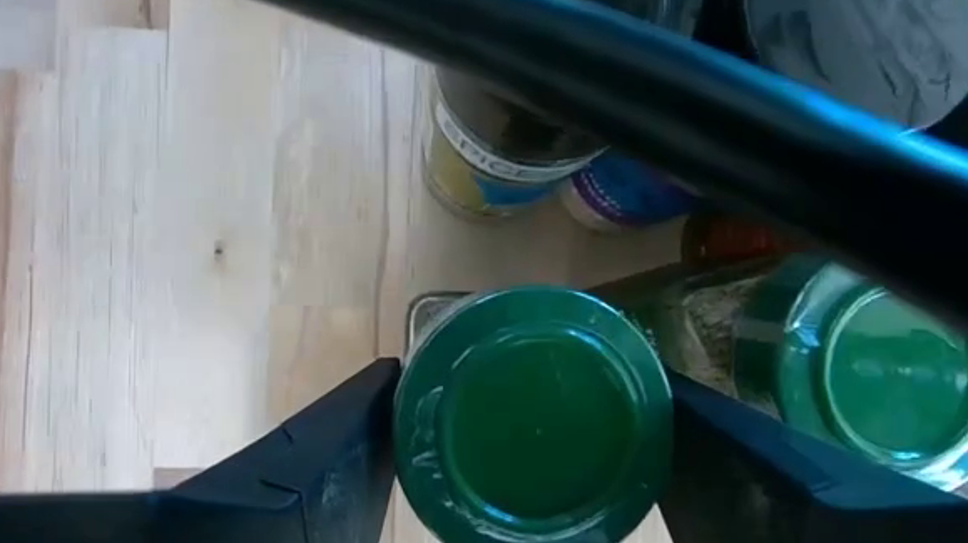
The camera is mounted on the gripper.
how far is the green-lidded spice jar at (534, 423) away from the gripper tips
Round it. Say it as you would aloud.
one inch
